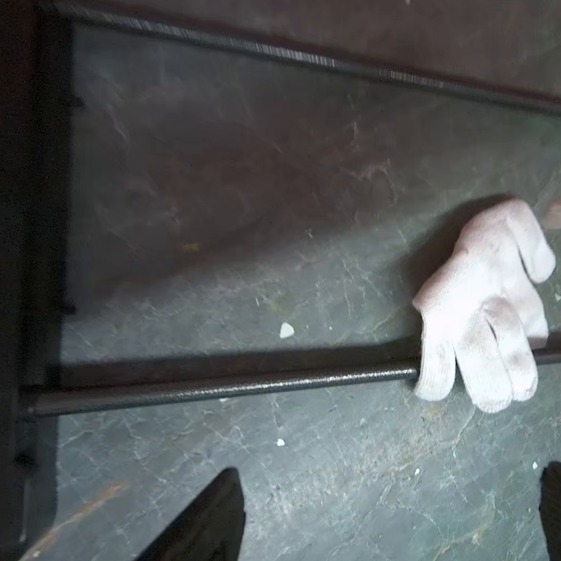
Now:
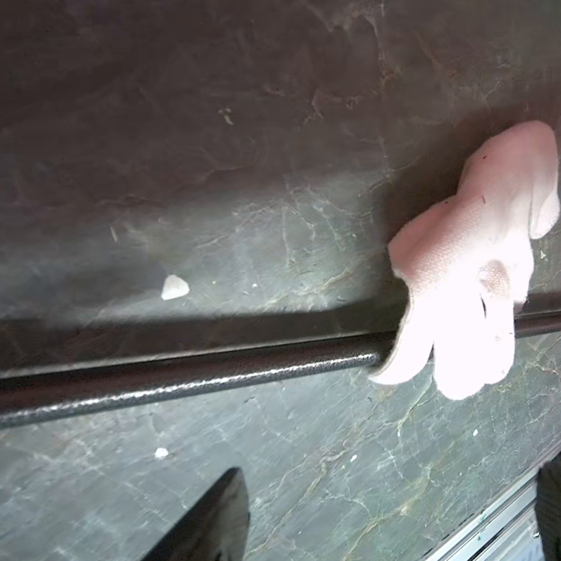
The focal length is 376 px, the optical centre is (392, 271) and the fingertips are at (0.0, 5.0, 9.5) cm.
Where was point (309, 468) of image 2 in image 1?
[381, 474]
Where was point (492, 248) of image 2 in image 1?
[490, 286]
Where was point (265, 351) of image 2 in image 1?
[338, 365]
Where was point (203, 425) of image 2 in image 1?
[305, 424]
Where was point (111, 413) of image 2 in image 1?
[252, 406]
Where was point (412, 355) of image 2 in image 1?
[437, 365]
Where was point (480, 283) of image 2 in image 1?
[484, 312]
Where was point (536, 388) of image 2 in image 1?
out of view
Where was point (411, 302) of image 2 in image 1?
[424, 320]
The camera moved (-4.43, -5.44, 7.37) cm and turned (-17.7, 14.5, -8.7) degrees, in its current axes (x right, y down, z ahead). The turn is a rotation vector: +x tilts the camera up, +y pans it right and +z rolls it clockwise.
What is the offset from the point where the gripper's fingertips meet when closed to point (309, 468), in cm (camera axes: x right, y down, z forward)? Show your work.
Match in image 1: (381, 474)
Lens distortion: small
With the camera's turn undone = (381, 474) rotated by (17.7, -14.5, 8.7) degrees = (268, 337)
Parallax in y = 337 − 468 = -131 px
Pixels from centre = 337 − 271 = 66 px
Depth = (focal length × move down − pixels from centre × move ahead) / parallax = (376 × (-5.44) − 66 × 7.37) / (-131) = (-2045.44 − 486.42) / (-131) = -2531.86 / (-131) = 19.3 cm
Right of the camera ≈ -4.3 cm
Down from the camera ≈ 9.6 cm
Offset = (right, down, depth) − fingertips = (-4.3, 9.6, 19.3) − (0.0, 5.0, 9.5) = (-4.3, 4.6, 9.8) cm
Between the fingers? no
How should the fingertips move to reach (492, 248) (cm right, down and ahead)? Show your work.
Match in image 1: (490, 286)
Lens distortion: small
With the camera's turn undone = (490, 286) rotated by (17.7, -14.5, 8.7) degrees = (399, 176)
Parallax in x = 399 − 492 = -93 px
Pixels from centre = 399 − 392 = 7 px
Depth = (focal length × move right − pixels from centre × move ahead) / parallax = (376 × (-4.43) − 7 × 7.37) / (-93) = (-1665.68 − 51.59) / (-93) = -1717.27 / (-93) = 18.5 cm
Right of the camera = (x − centre x) × depth / focal length = (492 − 392) × 18.5 / 376 = 4.9 cm
Down from the camera = (y − centre y) × depth / focal length = (248 − 271) × 18.5 / 376 = -1.1 cm
Offset = (right, down, depth) − fingertips = (4.9, -1.1, 18.5) − (0.0, 5.0, 9.5) = (4.9, -6.1, 9.0) cm
Between the fingers? no
